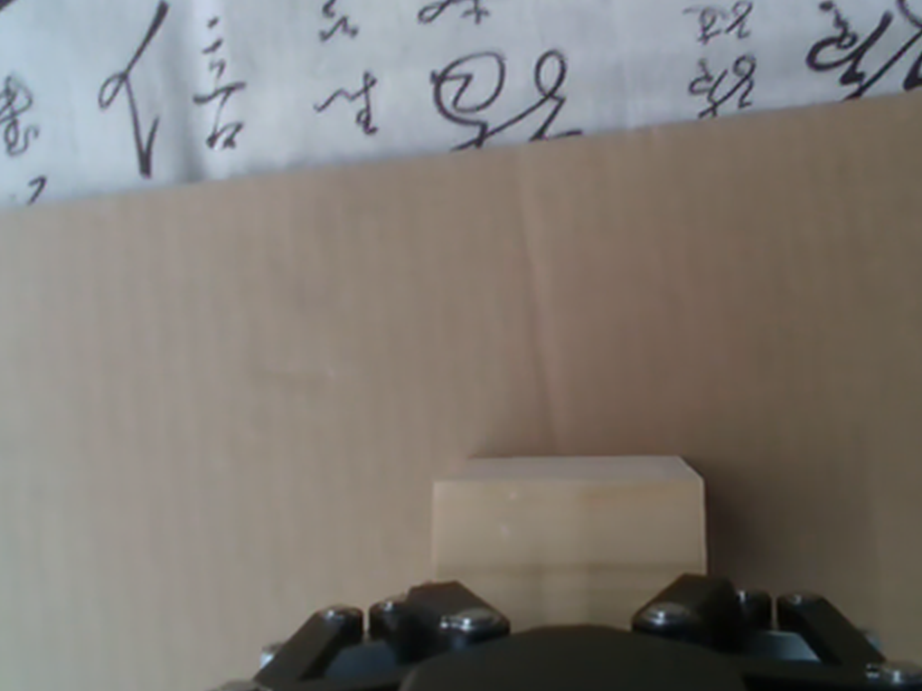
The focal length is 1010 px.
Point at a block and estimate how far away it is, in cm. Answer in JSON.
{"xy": [567, 531], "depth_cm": 19.0}
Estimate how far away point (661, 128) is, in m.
0.290
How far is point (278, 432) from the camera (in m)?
0.281
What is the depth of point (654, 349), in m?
0.285
